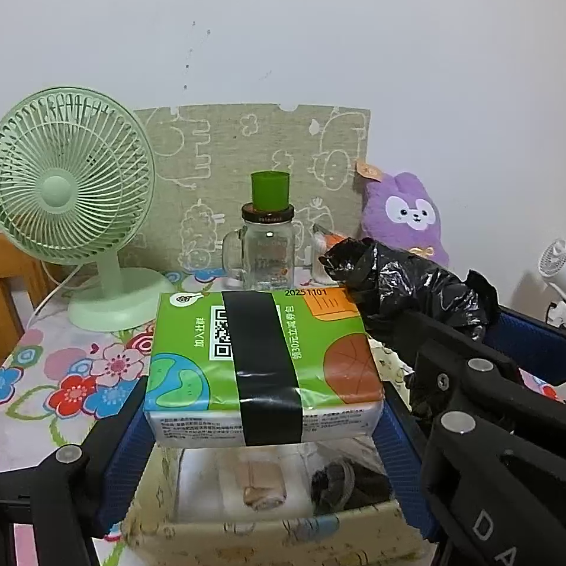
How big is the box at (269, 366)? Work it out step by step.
Real span ≈ 6.9 cm
Edge pixels: (149, 371), (374, 363)
Apparent span = √((374 − 149)² + (371 − 363)²) = 225 px
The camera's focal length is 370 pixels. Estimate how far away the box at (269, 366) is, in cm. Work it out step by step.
Distance from the camera = focal length × real span ÷ apparent span = 370 × 6.9 ÷ 225 = 11.3 cm
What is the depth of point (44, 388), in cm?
36.1
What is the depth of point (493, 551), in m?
0.036
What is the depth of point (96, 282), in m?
0.546
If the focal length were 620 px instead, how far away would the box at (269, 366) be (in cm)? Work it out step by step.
Distance from the camera = focal length × real span ÷ apparent span = 620 × 6.9 ÷ 225 = 19.0 cm
